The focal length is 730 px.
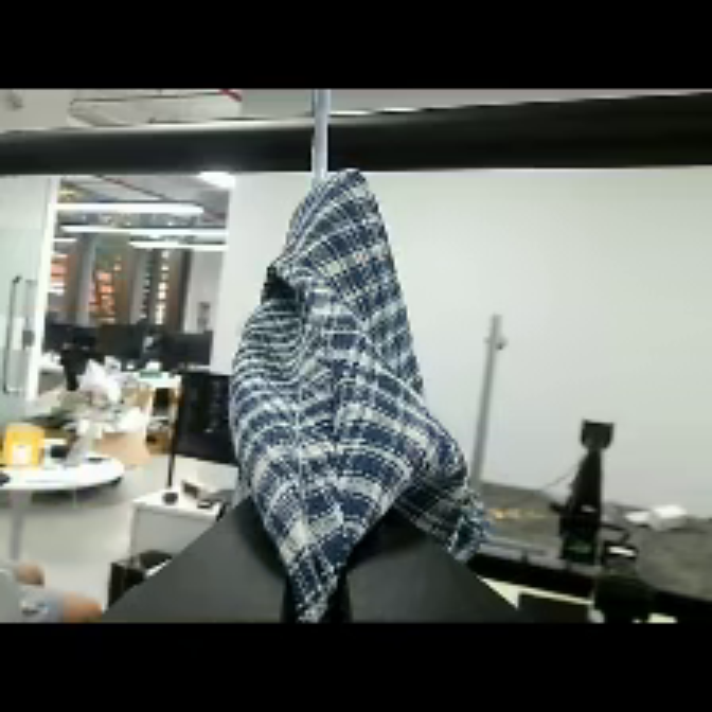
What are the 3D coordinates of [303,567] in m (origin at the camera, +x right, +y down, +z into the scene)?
(-0.001, 0.023, 0.098)

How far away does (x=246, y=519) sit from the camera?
0.117 metres

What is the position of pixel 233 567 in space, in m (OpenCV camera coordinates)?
(-0.011, 0.025, 0.105)

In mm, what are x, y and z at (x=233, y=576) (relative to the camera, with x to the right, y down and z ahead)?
(-11, 26, 104)

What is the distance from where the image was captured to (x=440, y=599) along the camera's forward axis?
0.095 meters

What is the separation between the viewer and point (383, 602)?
0.314 feet

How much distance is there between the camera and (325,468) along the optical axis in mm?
103

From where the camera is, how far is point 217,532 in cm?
11.3

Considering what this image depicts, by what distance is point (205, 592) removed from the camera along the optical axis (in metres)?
0.101

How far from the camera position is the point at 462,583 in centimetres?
9.4

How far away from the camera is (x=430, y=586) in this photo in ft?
0.311

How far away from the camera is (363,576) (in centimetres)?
9.7
